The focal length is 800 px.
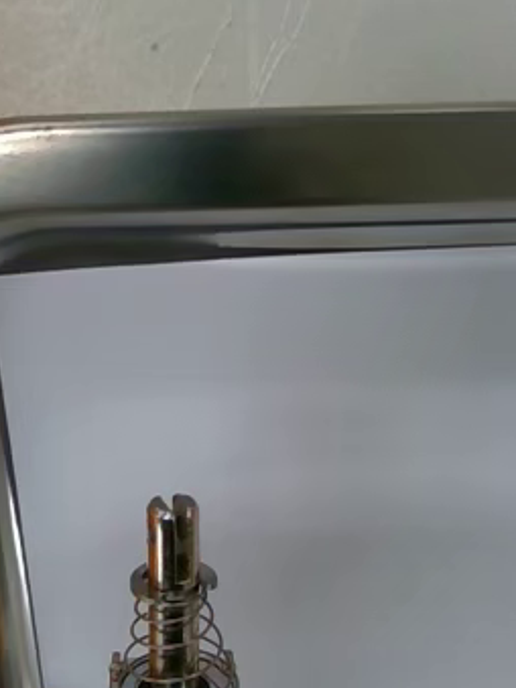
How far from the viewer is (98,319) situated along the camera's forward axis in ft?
0.44

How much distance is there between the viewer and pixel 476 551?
15.6 cm

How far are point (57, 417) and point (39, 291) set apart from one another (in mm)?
23

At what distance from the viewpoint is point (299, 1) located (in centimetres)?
12.6

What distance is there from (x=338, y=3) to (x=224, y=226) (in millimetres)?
42

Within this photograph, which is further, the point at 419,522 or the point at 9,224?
the point at 419,522

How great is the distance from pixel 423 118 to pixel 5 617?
0.11 m

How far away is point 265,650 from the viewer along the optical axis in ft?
0.52

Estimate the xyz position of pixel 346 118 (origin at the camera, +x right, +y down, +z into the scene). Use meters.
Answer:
(0.011, -0.028, 0.101)

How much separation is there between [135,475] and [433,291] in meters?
0.06

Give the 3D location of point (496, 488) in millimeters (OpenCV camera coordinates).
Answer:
(44, 27, 153)

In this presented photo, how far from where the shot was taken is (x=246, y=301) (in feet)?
0.45

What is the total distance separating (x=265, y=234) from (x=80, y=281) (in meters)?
0.03

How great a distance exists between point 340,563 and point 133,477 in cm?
4.3

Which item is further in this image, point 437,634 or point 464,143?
point 437,634

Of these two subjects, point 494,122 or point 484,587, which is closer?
point 494,122

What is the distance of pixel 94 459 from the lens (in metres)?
0.14

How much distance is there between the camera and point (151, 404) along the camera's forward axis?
0.14m

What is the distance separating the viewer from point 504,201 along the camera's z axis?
10.8 centimetres

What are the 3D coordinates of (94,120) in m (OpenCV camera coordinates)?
(-0.020, -0.028, 0.098)

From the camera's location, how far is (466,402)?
147 mm
